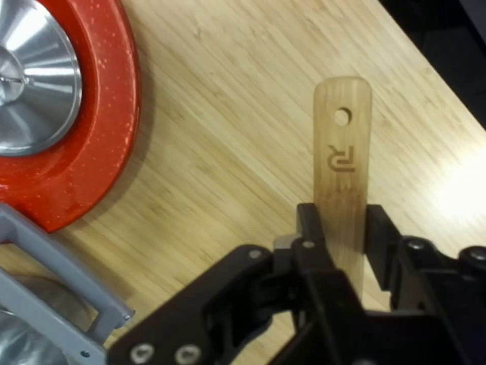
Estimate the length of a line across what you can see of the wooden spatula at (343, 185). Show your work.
Real span ≈ 2.3 cm
Endpoints: (314, 185), (367, 185)
Apparent span = 367 - 314 = 53 px
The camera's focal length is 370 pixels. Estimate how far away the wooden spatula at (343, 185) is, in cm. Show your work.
Depth = focal length × real span / apparent span = 370 × 2.3 / 53 = 16.1 cm
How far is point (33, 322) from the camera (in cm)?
25.8
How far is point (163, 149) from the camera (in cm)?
29.9
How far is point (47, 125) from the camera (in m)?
0.28
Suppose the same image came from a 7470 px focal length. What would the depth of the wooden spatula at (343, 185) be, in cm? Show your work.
Depth = focal length × real span / apparent span = 7470 × 2.3 / 53 = 324.2 cm
